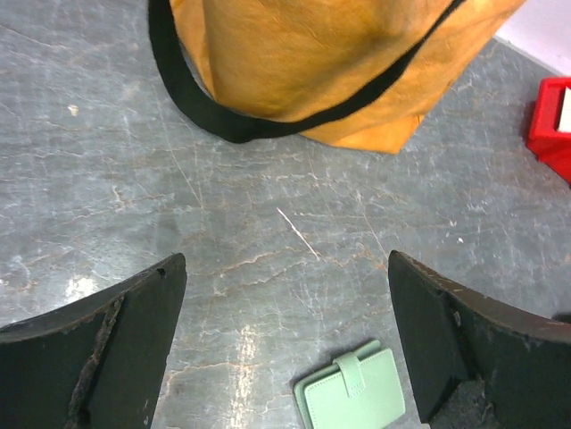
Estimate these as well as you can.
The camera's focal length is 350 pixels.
Relative to the gripper, the pale-green card holder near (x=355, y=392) is on the right.
The depth at the pale-green card holder is 13.3 in.
